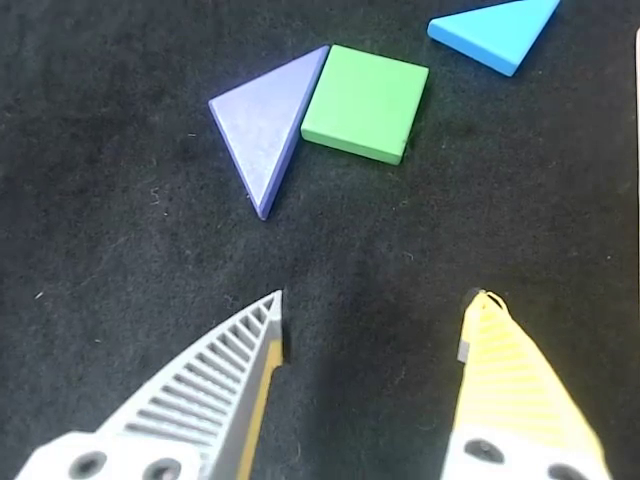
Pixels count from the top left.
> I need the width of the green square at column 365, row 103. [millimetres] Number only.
37
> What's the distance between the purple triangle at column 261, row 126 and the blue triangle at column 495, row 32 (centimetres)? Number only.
9.1
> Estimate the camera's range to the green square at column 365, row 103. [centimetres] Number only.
16.1
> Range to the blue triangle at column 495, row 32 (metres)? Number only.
0.164
